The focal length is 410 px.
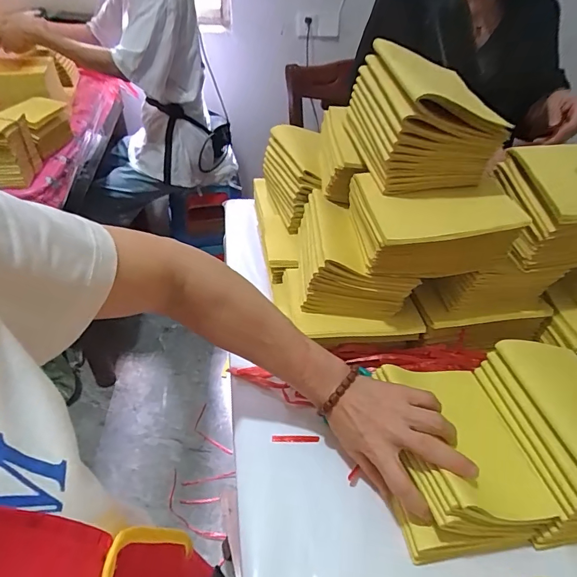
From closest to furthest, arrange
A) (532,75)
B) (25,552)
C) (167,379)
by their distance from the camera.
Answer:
(25,552) → (532,75) → (167,379)

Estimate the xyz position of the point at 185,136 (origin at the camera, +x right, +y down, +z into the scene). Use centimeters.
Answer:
(-35.5, -52.6, 142.1)

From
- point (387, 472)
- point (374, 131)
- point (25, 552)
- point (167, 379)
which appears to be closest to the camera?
point (25, 552)

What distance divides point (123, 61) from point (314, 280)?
1.02m

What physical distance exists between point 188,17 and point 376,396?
1.22m

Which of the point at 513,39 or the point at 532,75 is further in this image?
the point at 532,75

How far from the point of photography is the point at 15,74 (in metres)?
1.15

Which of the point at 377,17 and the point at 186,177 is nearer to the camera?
the point at 377,17

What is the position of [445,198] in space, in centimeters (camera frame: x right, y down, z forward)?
(17.2, -9.9, 45.0)

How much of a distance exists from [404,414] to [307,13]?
1788mm

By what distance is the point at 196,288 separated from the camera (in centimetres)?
35.0

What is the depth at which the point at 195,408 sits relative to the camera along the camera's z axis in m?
1.52

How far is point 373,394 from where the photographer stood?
39.5 centimetres

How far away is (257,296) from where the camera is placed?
385 millimetres

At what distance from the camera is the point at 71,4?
1.67 m

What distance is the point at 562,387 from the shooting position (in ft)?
1.38

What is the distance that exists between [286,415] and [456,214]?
0.29 meters

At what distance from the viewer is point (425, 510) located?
1.135 feet

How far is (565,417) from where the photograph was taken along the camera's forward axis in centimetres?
39.7

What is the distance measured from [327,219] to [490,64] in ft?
2.58

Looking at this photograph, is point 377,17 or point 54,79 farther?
point 54,79

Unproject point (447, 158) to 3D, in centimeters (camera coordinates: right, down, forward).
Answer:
(16.6, -13.5, 42.7)

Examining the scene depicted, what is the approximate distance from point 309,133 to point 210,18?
1534mm
